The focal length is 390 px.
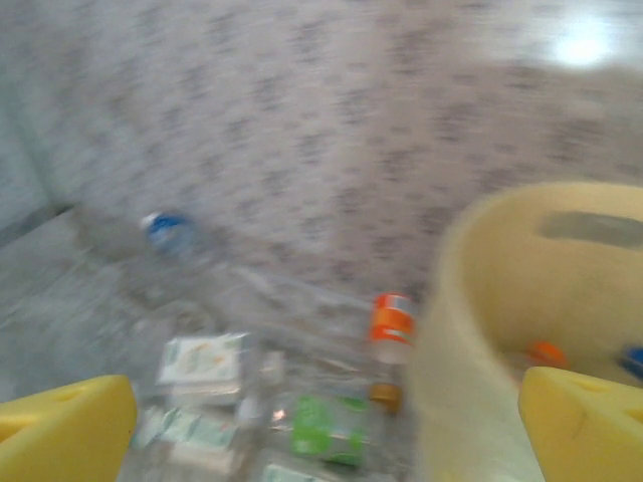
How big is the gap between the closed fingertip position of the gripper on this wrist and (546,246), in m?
0.320

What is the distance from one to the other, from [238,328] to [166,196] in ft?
0.953

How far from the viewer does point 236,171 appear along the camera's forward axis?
0.597 m

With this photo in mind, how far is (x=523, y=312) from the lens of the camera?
1.258 ft

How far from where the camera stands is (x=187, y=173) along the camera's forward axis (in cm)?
64.3

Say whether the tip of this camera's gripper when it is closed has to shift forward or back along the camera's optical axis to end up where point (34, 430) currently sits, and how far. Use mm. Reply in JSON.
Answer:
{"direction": "back", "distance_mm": 28}

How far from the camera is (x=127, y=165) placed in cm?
69.4

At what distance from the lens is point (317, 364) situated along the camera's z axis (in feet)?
1.722

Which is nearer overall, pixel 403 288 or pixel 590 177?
pixel 590 177

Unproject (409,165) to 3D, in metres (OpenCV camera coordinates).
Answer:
(0.105, -0.093, 0.476)

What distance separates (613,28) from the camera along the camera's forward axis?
330mm

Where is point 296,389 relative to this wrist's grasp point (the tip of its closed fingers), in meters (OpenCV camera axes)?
(-0.034, 0.152, 0.402)

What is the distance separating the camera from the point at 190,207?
0.688 meters

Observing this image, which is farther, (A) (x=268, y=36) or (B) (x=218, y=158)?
(B) (x=218, y=158)

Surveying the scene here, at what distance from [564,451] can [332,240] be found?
522mm

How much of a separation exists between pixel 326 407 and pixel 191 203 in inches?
16.90

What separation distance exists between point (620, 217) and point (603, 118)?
111 millimetres

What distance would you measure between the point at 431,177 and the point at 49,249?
680mm

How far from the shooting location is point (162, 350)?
1.772ft

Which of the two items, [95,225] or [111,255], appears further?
[95,225]

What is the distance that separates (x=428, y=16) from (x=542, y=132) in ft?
0.534

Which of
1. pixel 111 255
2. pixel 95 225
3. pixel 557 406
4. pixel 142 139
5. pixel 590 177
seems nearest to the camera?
pixel 557 406

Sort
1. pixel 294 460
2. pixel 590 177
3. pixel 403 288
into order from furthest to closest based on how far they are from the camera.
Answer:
pixel 403 288
pixel 294 460
pixel 590 177

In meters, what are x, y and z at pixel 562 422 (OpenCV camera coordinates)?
(0.048, 0.037, 0.079)

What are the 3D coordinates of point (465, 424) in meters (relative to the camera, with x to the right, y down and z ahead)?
(0.067, 0.086, 0.183)

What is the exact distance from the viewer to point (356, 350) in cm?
54.1

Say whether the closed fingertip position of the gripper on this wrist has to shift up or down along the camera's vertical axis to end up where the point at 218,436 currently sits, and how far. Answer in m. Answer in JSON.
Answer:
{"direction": "down", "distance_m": 0.160}
